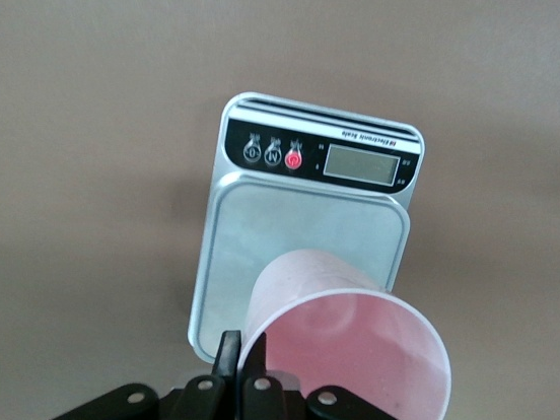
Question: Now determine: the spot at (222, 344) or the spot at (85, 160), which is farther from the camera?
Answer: Farther: the spot at (85, 160)

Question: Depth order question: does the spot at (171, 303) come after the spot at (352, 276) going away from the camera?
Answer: Yep

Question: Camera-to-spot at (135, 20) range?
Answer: The camera is 0.248 meters from the spot at (135, 20).

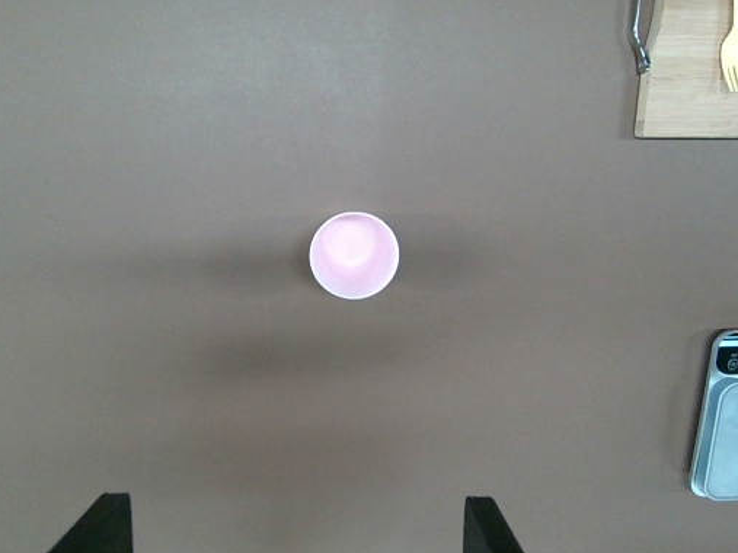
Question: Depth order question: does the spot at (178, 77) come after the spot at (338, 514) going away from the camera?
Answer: Nope

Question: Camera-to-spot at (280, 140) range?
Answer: The camera is 0.536 meters from the spot at (280, 140).

